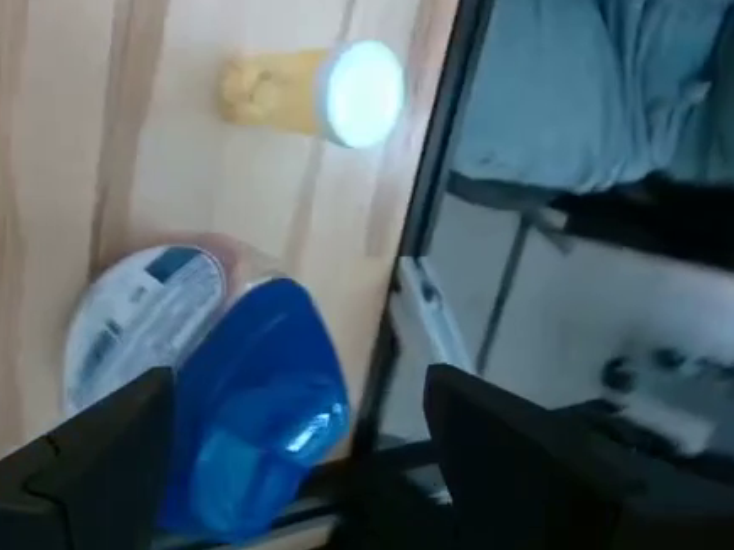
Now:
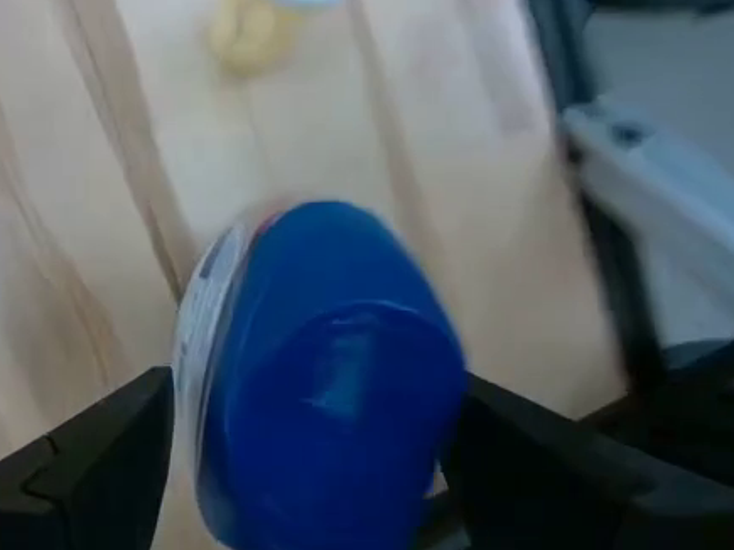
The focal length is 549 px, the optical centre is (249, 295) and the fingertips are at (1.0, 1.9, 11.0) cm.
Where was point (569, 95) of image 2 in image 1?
[409, 250]
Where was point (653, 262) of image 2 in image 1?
[401, 375]
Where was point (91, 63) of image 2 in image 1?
[124, 37]
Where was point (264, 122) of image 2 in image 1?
[227, 163]
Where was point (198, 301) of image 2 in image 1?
[149, 296]
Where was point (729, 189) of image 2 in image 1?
[462, 355]
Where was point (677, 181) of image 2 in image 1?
[441, 336]
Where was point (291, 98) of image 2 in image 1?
[254, 157]
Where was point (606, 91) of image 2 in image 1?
[427, 255]
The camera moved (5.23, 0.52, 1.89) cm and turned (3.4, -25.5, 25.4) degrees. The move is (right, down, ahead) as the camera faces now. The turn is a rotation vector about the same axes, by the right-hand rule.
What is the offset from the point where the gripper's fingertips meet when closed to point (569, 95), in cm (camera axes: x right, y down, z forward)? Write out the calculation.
In image 1: (409, 250)
Lens distortion: small
Corrected for the turn = (409, 250) rotated by (-3.4, 25.5, -25.4) degrees = (684, 131)
Disparity in x = 684 − 569 = 115 px
Pixels from centre = 684 − 249 = 435 px
Depth = (focal length × move right − pixels from centre × move ahead) ÷ disparity = (549 × 5.23 − 435 × 1.89) ÷ 115 = (2871.27 − 822.15) ÷ 115 = 2049.12 ÷ 115 = 17.8 cm
Right of the camera ≈ 10.5 cm
Down from the camera ≈ -6.6 cm
Offset = (right, down, depth) − fingertips = (10.5, -6.6, 17.8) − (1.0, 1.9, 11.0) = (9.5, -8.5, 6.8) cm
Is that point where the fingertips would close? no
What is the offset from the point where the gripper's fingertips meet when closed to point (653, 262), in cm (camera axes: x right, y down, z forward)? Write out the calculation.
In image 1: (401, 375)
Lens distortion: small
Corrected for the turn = (401, 375) rotated by (-3.4, 25.5, -25.4) degrees = (757, 276)
Disparity in x = 757 − 653 = 104 px
Pixels from centre = 757 − 249 = 508 px
Depth = (focal length × move right − pixels from centre × move ahead) ÷ disparity = (549 × 5.23 − 508 × 1.89) ÷ 104 = (2871.27 − 960.12) ÷ 104 = 1911.15 ÷ 104 = 18.4 cm
Right of the camera ≈ 13.7 cm
Down from the camera ≈ -1.1 cm
Offset = (right, down, depth) − fingertips = (13.7, -1.1, 18.4) − (1.0, 1.9, 11.0) = (12.7, -3.0, 7.4) cm
Is that point where the fingertips would close? no
